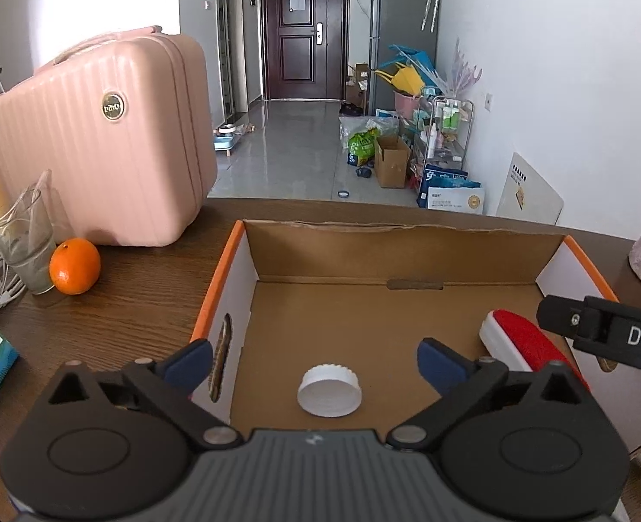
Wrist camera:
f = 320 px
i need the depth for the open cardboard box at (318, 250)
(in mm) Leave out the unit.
288
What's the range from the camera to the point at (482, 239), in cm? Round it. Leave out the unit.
27
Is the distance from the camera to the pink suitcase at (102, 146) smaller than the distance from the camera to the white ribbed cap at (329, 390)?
No.
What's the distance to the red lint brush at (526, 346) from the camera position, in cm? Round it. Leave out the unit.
19
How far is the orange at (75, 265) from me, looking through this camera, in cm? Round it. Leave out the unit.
27
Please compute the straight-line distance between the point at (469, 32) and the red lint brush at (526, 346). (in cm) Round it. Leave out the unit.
213
